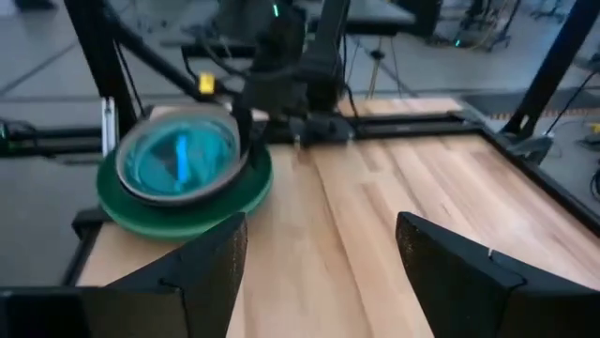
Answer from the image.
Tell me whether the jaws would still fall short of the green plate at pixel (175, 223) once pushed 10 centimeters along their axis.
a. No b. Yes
b.

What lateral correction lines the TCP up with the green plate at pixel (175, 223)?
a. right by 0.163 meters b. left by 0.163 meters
b.

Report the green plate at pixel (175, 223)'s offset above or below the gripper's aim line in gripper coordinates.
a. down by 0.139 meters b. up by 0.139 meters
a.

